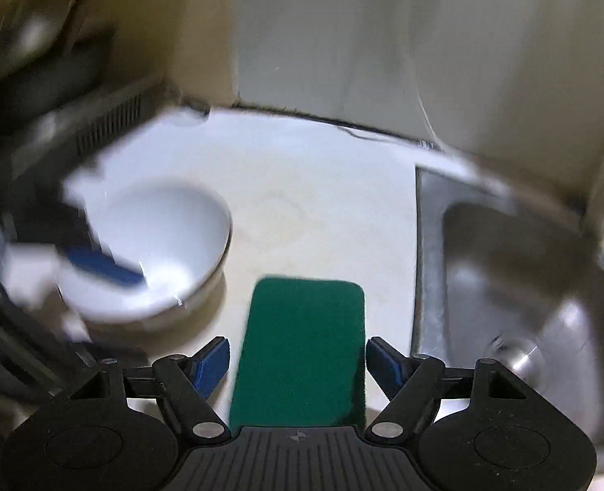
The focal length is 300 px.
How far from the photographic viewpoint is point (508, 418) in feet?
0.163

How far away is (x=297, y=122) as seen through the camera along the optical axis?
0.443 meters

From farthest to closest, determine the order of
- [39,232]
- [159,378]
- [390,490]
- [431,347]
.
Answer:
1. [431,347]
2. [39,232]
3. [159,378]
4. [390,490]

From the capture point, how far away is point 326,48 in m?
0.381

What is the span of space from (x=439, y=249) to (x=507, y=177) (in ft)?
0.829

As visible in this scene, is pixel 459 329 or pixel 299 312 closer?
pixel 299 312

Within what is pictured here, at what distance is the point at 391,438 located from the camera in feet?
0.169

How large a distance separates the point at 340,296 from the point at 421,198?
0.230m

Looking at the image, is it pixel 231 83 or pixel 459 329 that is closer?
pixel 459 329

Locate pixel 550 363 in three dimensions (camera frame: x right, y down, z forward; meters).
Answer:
(0.371, 0.165, 0.316)

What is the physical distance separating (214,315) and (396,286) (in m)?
0.140

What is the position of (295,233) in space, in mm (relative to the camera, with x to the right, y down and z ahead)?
(-6, -11, 267)

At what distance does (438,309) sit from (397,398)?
0.570ft

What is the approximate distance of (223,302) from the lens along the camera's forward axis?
212mm

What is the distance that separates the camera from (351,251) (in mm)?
255

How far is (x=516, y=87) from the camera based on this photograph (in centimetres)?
31.7

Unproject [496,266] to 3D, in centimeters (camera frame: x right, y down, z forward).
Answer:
(29.9, 2.7, 40.4)

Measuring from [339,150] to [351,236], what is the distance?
0.531ft

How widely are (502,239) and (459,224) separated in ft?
0.288

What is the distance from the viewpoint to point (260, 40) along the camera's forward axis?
39.3 centimetres

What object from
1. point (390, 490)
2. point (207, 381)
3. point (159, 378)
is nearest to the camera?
point (390, 490)

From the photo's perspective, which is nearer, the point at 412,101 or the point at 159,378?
the point at 159,378

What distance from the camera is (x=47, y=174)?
10.86 inches
